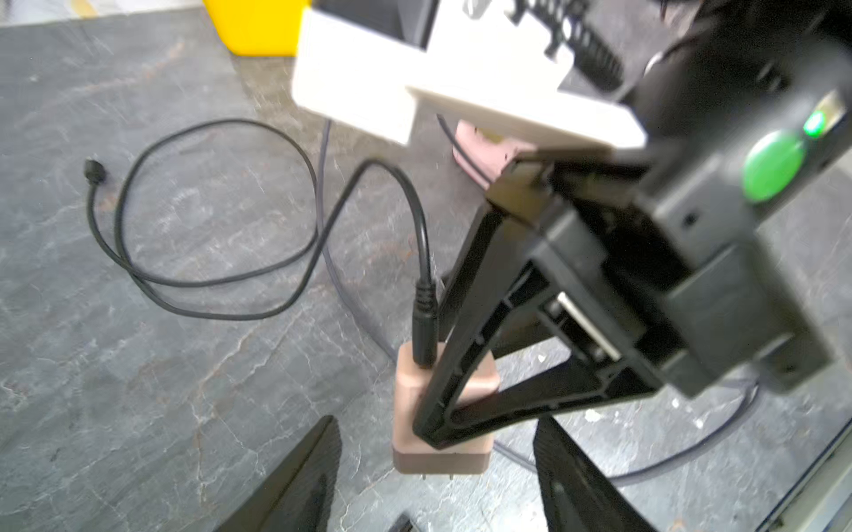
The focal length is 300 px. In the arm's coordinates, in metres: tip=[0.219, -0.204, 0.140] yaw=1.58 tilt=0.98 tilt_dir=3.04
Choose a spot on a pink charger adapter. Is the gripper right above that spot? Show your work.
Pink charger adapter: at (405, 415)
Spot straight below the gripper: (427, 431)
Gap right in the image: about -0.008 m
Gap up in the image: about 0.005 m
Image right, in the arm's axes = (cos(yaw), sin(yaw)) = (cos(1.58), sin(1.58)) = (-0.009, 1.000)
Image up, in the arm's axes = (-sin(yaw), cos(yaw)) = (-1.000, -0.009)
Move = gap right * image right + gap up * image up = -0.008 * (-0.009, 1.000) + 0.005 * (-1.000, -0.009) = (-0.005, -0.008) m
Goal = tip + move = (0.219, -0.204) + (-0.005, -0.008) = (0.214, -0.212) m
Length of the move = sqrt((-0.005)^2 + (-0.008)^2) = 0.009 m
Lined up (within 0.02 m)? 0.009 < 0.02, so yes
